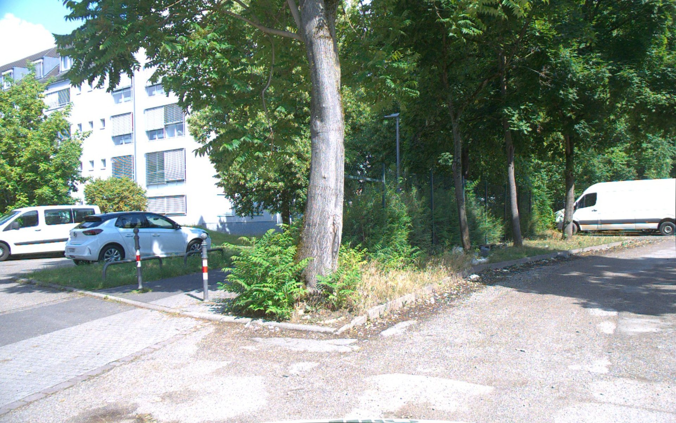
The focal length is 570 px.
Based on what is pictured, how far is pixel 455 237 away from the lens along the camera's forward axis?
15572 millimetres

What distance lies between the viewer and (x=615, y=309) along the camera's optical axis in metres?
8.17

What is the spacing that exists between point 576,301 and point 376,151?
51.2 ft

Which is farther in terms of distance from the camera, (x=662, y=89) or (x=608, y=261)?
(x=662, y=89)

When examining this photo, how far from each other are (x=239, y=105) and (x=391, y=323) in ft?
14.2

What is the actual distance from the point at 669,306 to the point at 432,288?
363cm

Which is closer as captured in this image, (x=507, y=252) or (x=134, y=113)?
(x=507, y=252)

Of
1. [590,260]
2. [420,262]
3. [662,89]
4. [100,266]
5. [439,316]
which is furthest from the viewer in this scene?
[662,89]

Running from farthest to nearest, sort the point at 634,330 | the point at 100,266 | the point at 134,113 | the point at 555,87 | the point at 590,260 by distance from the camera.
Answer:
the point at 134,113, the point at 555,87, the point at 590,260, the point at 100,266, the point at 634,330

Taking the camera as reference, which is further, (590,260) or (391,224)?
(590,260)

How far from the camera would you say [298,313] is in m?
7.58

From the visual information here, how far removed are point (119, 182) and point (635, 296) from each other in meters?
35.0

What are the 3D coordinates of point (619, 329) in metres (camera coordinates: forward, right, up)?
(6.86, 3.33, -1.40)

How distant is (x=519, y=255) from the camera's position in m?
14.8

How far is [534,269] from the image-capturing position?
510 inches

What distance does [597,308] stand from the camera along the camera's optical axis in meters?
8.27

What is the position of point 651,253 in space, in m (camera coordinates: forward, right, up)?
(16.80, 9.09, -1.27)

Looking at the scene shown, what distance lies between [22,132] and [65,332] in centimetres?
2370

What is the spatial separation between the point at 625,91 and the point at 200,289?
13.4 m

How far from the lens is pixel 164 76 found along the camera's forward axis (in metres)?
9.62

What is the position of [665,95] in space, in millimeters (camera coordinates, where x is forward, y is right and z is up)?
(18515, 10503, 3483)

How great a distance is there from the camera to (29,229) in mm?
21097

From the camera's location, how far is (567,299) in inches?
358
